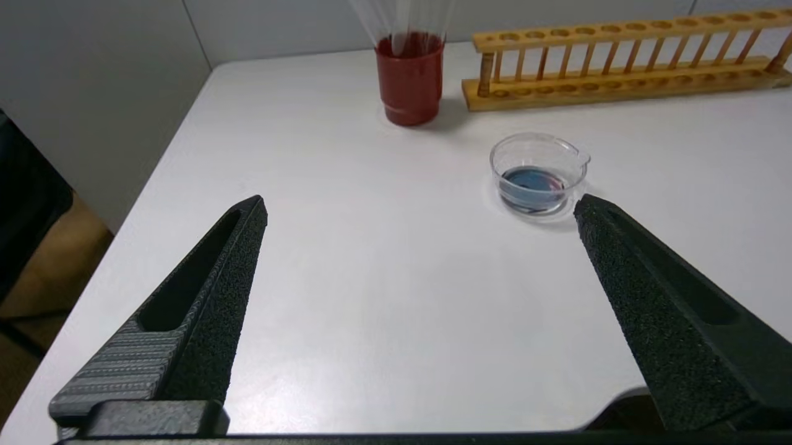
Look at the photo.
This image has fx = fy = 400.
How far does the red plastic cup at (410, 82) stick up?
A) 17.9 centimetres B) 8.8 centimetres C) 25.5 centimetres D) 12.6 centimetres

B

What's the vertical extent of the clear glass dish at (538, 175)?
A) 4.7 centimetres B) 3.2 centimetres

B

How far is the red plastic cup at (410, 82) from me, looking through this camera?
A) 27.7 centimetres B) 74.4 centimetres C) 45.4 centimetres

C

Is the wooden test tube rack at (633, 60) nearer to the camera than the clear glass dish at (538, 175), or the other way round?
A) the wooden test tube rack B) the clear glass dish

B

